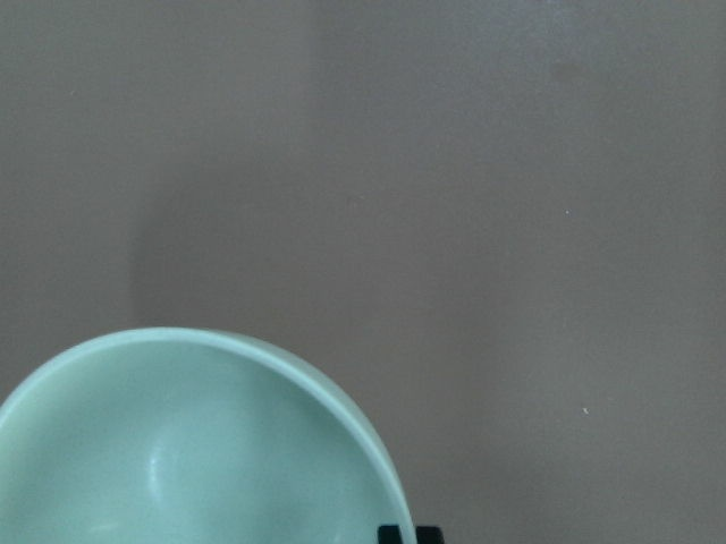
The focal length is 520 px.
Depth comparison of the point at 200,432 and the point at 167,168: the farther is the point at 167,168.
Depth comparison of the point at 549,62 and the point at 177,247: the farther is the point at 177,247.
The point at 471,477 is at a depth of 0.251 m.
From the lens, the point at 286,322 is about 0.261 m away.
